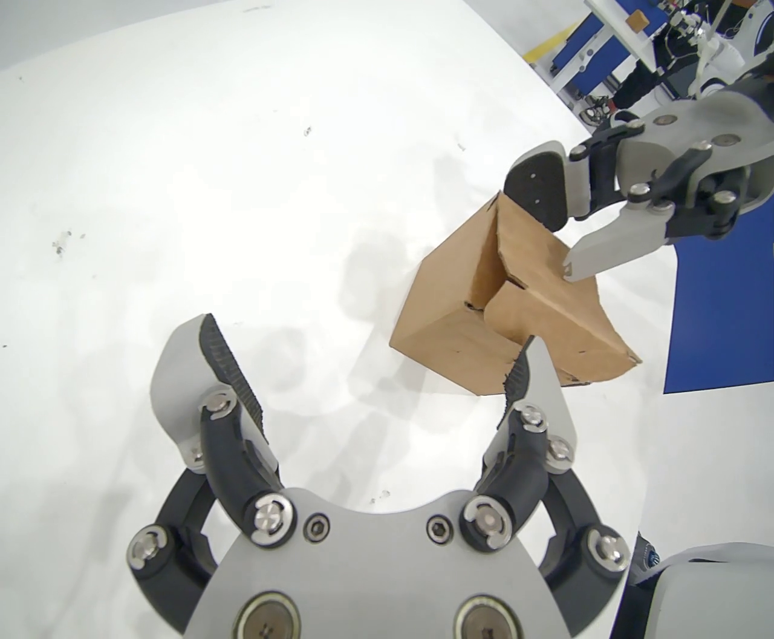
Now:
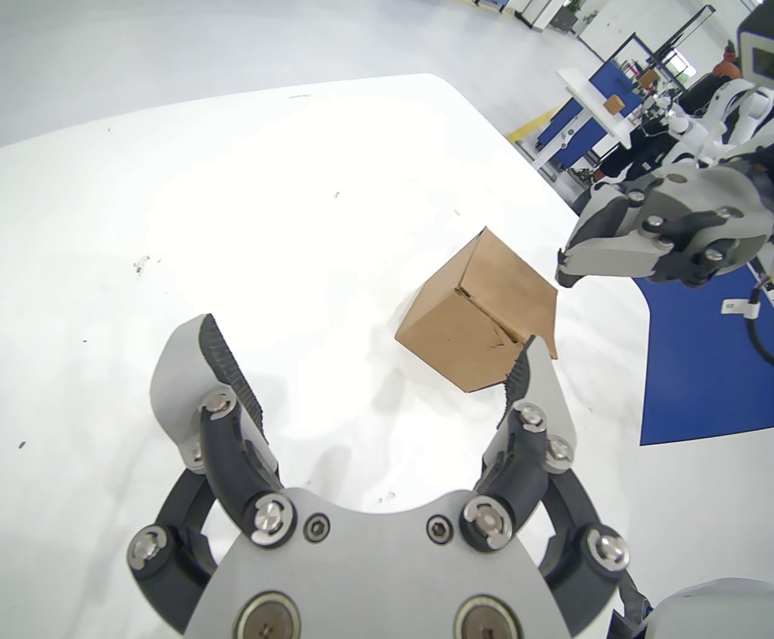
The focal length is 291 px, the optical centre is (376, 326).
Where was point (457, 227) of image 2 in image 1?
[461, 166]
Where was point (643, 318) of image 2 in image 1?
[671, 267]
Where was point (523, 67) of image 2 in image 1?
out of view
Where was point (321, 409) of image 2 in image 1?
[299, 400]
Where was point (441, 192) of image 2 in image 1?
[441, 122]
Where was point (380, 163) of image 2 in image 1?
[364, 87]
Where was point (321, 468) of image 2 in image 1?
[303, 467]
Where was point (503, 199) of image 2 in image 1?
[516, 128]
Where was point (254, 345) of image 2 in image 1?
hidden
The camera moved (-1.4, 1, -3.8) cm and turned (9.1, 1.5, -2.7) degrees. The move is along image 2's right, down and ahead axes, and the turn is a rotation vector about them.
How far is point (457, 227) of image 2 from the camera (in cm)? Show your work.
In image 1: (461, 166)
Lens distortion: small
Without the rotation = (461, 166) rotated by (-9.1, -1.5, 2.7) degrees = (453, 226)
Disparity in x = 453 − 457 = -4 px, too small to triangulate
Depth by eye ≈ 34.5 cm
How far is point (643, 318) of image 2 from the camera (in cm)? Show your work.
In image 1: (671, 267)
Lens distortion: too large to triangulate
Depth by eye ≈ 48.0 cm
